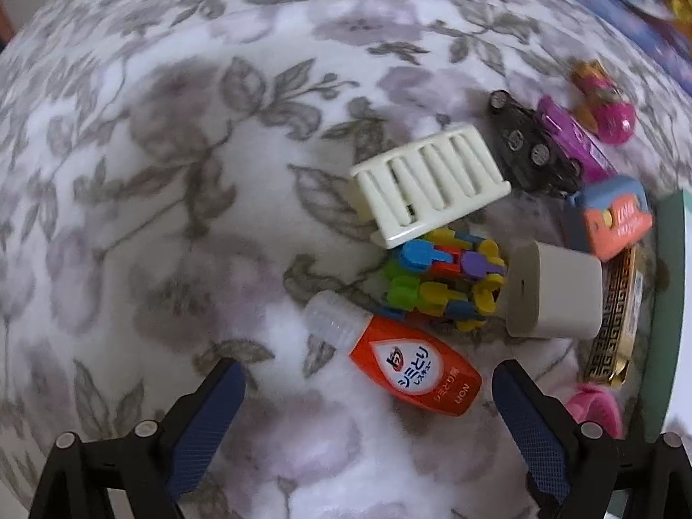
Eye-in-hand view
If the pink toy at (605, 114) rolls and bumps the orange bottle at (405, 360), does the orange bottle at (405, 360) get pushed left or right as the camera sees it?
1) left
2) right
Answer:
1
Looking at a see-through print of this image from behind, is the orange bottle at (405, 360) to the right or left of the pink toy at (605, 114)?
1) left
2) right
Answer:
2
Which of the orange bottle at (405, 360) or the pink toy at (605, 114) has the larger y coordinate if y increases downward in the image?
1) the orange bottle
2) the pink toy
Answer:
1
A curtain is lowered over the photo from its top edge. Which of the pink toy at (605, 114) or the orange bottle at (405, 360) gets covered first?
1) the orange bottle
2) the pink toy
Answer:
2
